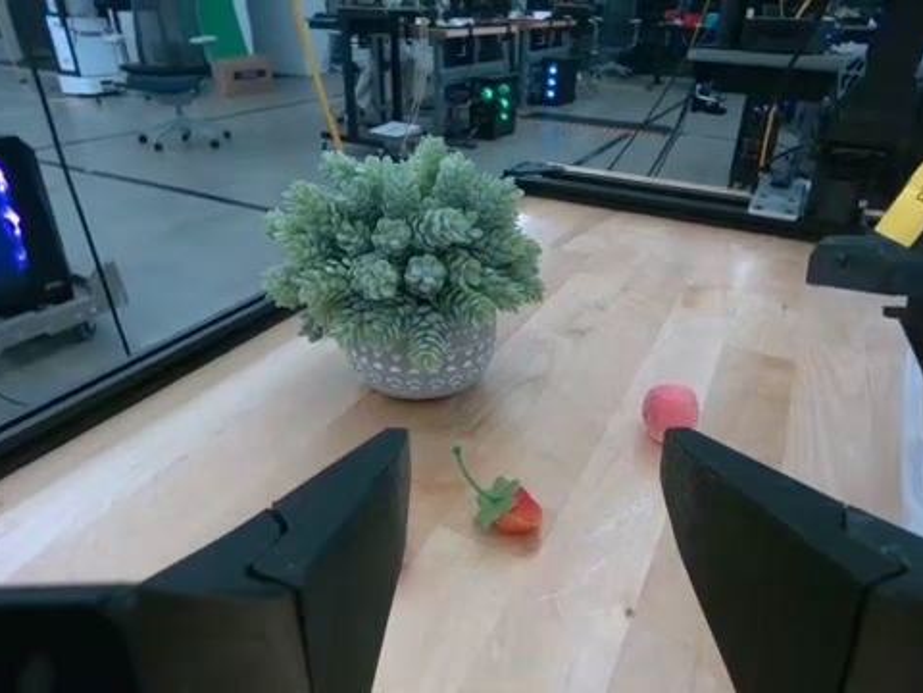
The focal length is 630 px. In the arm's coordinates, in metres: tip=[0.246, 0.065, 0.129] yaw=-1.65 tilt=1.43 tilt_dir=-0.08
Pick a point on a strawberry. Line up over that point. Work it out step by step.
Strawberry: pixel (508, 509)
Where the gripper would land: below the picture
Error right in the picture ≈ 0.003 m
Error up in the picture ≈ 0.125 m
Picture right, in the arm's axes = (cos(yaw), sin(yaw)) = (cos(-1.65), sin(-1.65)) = (-0.079, -0.997)
Picture up, in the arm's axes = (-sin(yaw), cos(yaw)) = (0.997, -0.079)
Move = error right * picture right + error up * picture up = 0.003 * (-0.079, -0.997) + 0.125 * (0.997, -0.079) = (0.124, -0.013) m
New position = tip + move = (0.246, 0.065) + (0.124, -0.013) = (0.370, 0.052) m
Length of the move = sqrt(0.124^2 + (-0.013)^2) = 0.125 m
Lined up before moving (within 0.02 m)? 0.125 >= 0.02, so no
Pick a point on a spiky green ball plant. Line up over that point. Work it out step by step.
Spiky green ball plant: pixel (414, 258)
Where the gripper would land: below the picture
Error right in the picture ≈ -0.044 m
Error up in the picture ≈ 0.200 m
Picture right, in the arm's axes = (cos(yaw), sin(yaw)) = (cos(-1.65), sin(-1.65)) = (-0.079, -0.997)
Picture up, in the arm's axes = (-sin(yaw), cos(yaw)) = (0.997, -0.079)
Move = error right * picture right + error up * picture up = -0.044 * (-0.079, -0.997) + 0.200 * (0.997, -0.079) = (0.203, 0.028) m
New position = tip + move = (0.246, 0.065) + (0.203, 0.028) = (0.449, 0.093) m
Length of the move = sqrt(0.203^2 + 0.028^2) = 0.205 m
Lined up before moving (within 0.02 m)? 0.205 >= 0.02, so no
